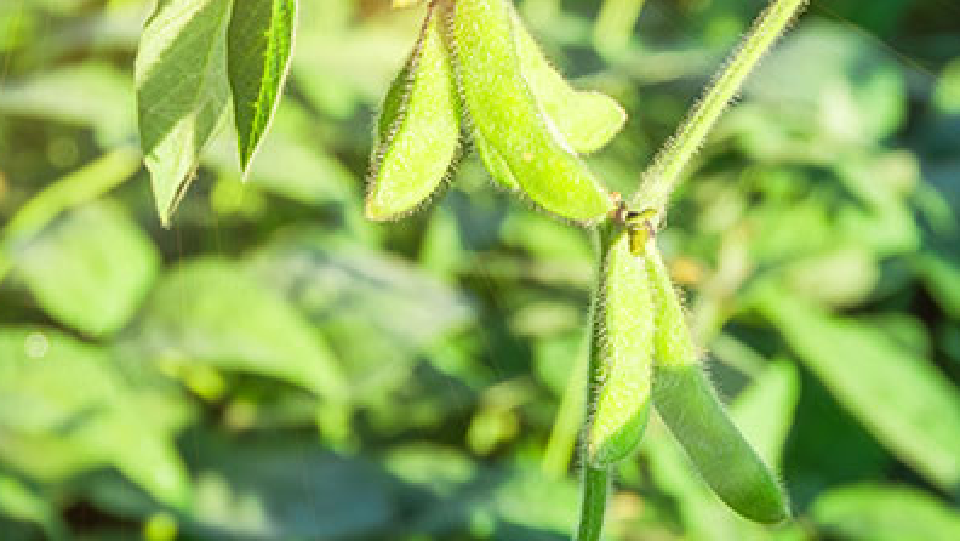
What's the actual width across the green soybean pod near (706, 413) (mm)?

9 mm

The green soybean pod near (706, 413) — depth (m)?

0.351 m

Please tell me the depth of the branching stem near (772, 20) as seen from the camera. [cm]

35.5 cm

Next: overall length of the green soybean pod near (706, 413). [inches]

1.7 in

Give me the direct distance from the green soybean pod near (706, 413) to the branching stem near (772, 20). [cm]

6.1 cm

